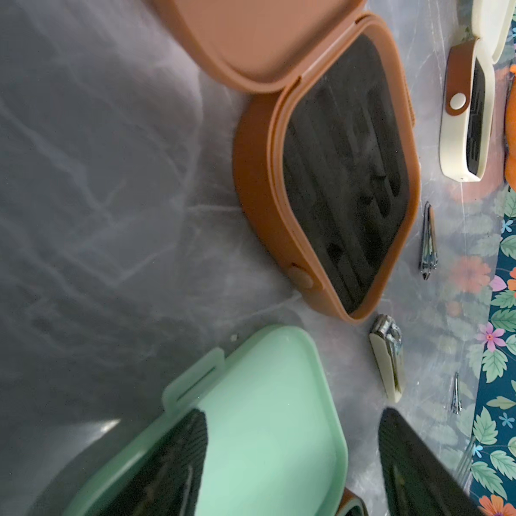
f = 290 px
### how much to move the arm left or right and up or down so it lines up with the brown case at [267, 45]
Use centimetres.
left 0.9 cm, then up 10.3 cm

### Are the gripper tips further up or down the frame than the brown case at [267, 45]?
down

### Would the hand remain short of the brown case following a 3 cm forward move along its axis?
yes

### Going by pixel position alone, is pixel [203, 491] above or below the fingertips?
below

